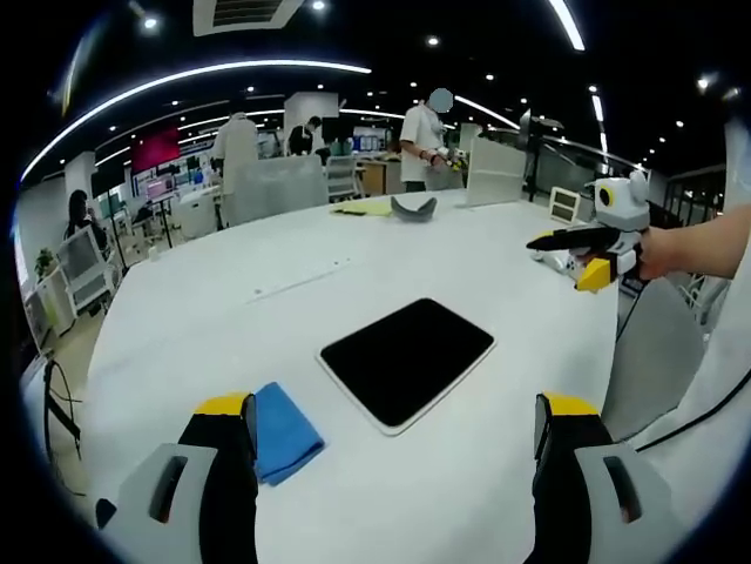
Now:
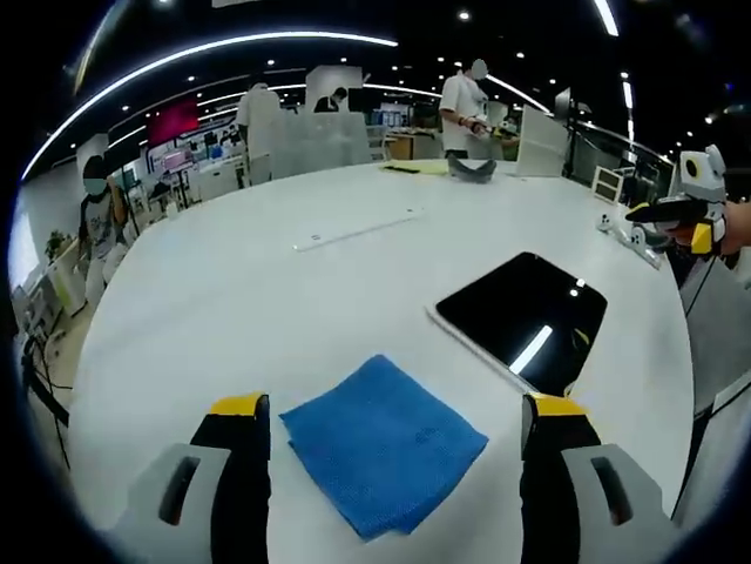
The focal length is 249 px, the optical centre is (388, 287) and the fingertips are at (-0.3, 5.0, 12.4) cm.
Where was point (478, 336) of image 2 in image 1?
[346, 374]
